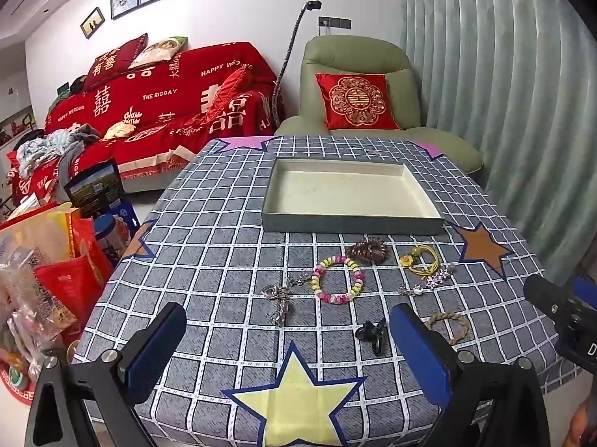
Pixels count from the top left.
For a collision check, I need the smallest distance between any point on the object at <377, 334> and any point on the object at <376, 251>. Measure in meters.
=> 0.093
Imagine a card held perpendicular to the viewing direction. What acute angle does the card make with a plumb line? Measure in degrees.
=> 38
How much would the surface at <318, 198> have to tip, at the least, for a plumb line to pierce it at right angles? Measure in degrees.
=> 1
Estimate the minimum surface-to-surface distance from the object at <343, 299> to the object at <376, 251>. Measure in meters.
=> 0.011
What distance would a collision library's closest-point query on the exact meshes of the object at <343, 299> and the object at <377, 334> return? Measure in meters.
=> 0.040
